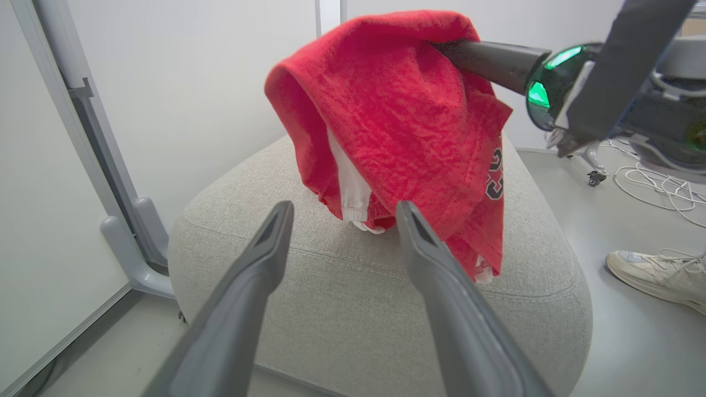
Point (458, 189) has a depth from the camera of 17.0 centimetres.
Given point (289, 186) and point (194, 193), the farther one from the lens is point (194, 193).
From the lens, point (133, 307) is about 61.5 centimetres away.
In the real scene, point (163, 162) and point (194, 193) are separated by 13.1 centimetres, point to point.
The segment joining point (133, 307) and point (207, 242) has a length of 47.9 centimetres.
